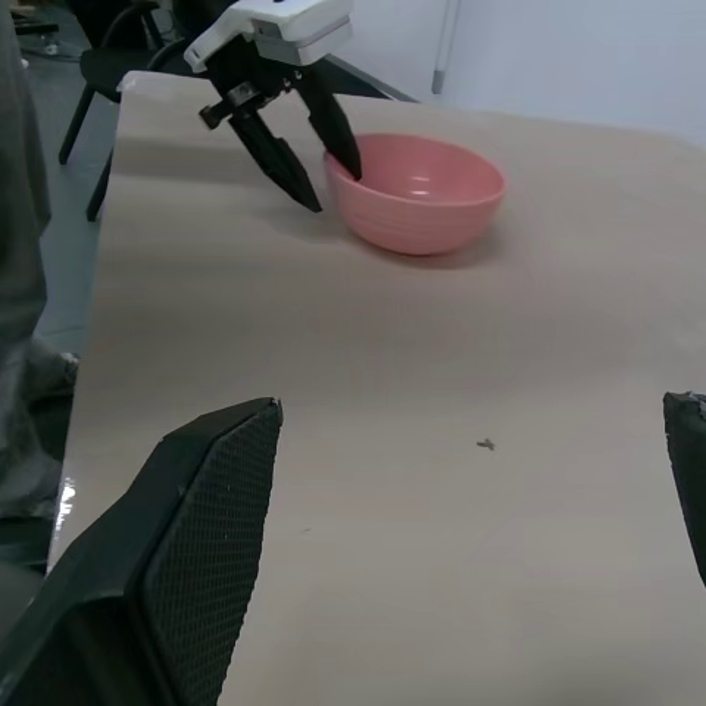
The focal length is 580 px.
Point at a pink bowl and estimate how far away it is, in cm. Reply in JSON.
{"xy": [402, 219], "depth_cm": 36.5}
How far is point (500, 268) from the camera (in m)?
0.419
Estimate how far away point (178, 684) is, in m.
0.063
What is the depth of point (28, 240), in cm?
76.5
